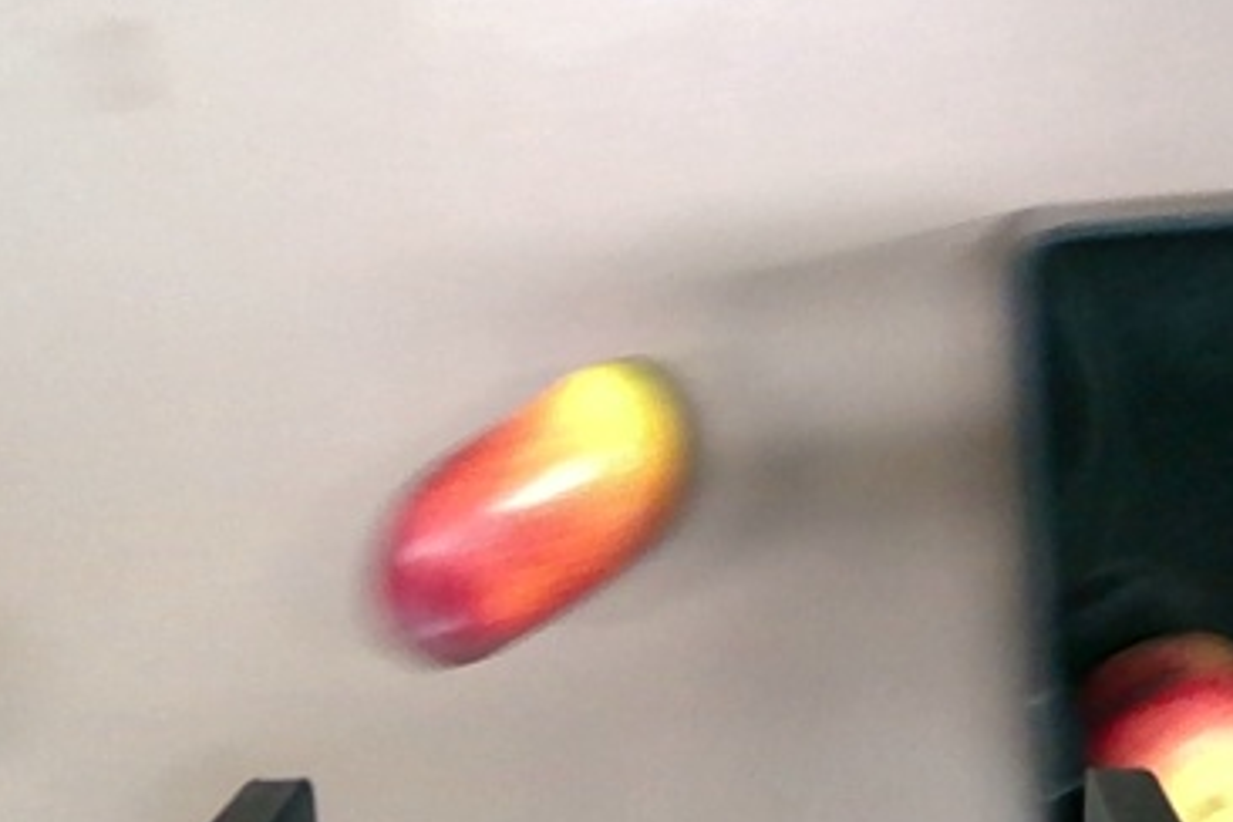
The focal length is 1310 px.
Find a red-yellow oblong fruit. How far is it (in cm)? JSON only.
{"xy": [533, 507], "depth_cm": 40.4}
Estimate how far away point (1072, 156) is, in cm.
43.8
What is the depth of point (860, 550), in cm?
46.9
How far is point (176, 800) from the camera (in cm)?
49.2
